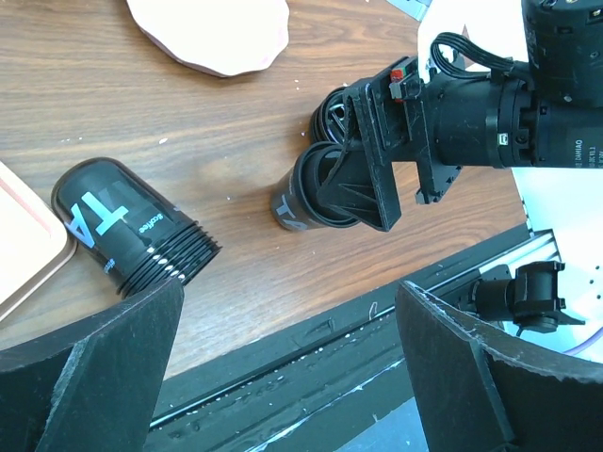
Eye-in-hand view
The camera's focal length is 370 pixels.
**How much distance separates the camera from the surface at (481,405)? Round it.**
About 8 cm

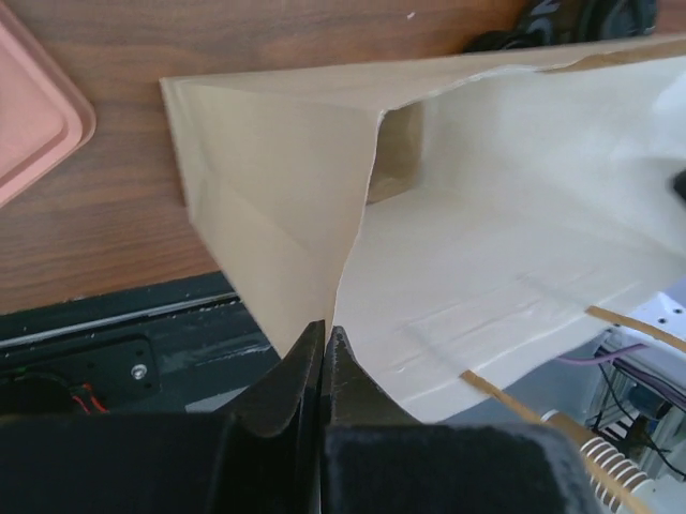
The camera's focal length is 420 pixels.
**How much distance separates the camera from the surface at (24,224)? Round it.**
About 31 cm

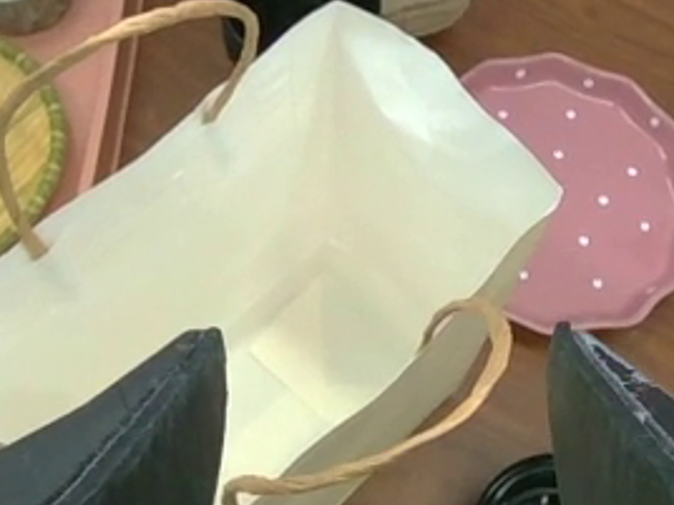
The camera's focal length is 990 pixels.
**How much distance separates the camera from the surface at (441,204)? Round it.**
About 39 cm

